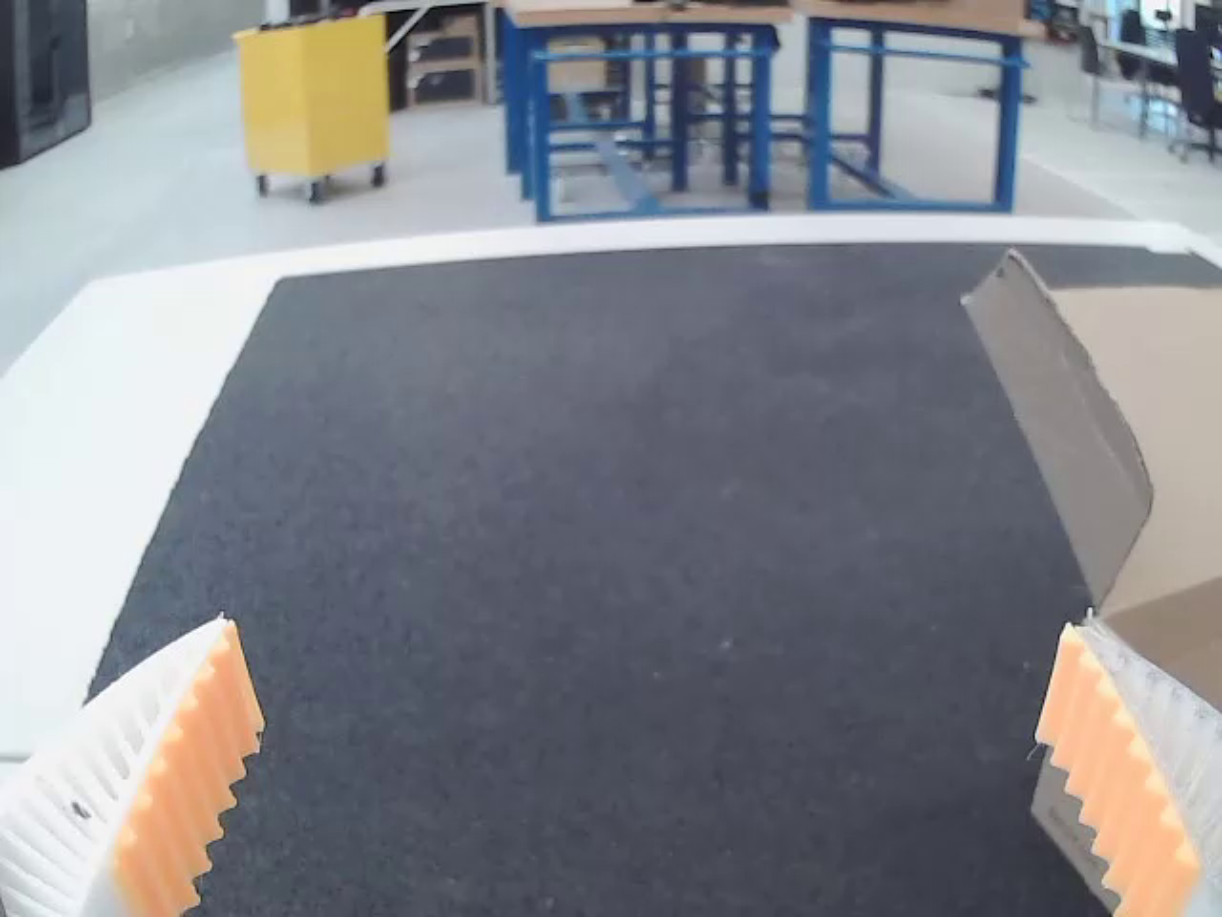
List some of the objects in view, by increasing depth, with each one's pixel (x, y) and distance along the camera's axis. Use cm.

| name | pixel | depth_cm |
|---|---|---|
| cardboard box | [1116, 394] | 35.3 |
| yellow rolling cabinet | [316, 96] | 425.1 |
| cardboard box | [430, 46] | 609.9 |
| cardboard box | [442, 83] | 628.8 |
| black office chair | [1089, 52] | 652.7 |

